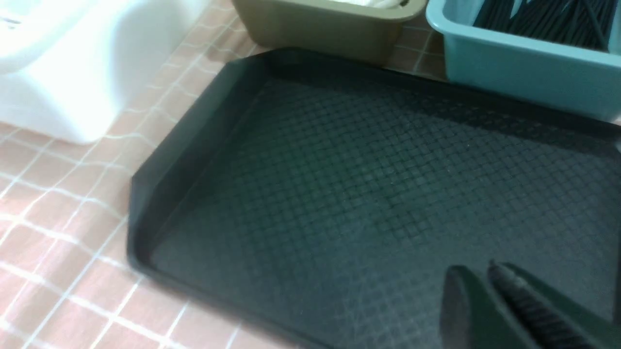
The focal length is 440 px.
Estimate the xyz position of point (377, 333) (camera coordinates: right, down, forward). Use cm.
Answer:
(4.4, 11.7, 34.1)

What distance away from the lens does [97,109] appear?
1.446 ft

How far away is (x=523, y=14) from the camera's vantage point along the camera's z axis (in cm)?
52.6

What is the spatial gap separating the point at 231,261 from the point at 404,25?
1.197ft

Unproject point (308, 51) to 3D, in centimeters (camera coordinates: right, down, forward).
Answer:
(-1.2, -15.1, 50.7)

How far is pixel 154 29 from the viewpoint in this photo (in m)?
0.479

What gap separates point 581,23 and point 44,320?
621 millimetres

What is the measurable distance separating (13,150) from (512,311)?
522mm

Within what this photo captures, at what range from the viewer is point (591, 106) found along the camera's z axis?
1.391 ft

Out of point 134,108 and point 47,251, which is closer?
point 47,251

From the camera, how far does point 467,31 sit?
0.394 m

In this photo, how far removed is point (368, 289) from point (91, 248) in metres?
0.246

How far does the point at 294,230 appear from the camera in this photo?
1.293ft

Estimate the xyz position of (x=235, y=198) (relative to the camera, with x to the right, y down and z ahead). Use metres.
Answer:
(-0.080, 0.016, 0.416)

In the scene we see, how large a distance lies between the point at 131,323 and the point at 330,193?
20.1cm

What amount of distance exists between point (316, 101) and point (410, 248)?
19.5 cm

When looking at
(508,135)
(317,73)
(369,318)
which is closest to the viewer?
(369,318)

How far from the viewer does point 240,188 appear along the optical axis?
16.63 inches

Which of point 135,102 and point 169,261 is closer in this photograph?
point 169,261

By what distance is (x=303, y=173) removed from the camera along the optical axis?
42.8 centimetres

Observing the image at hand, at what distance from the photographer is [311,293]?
1.185ft

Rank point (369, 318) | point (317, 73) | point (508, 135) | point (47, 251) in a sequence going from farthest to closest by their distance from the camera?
point (317, 73) > point (508, 135) > point (47, 251) > point (369, 318)

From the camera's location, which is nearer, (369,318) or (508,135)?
(369,318)
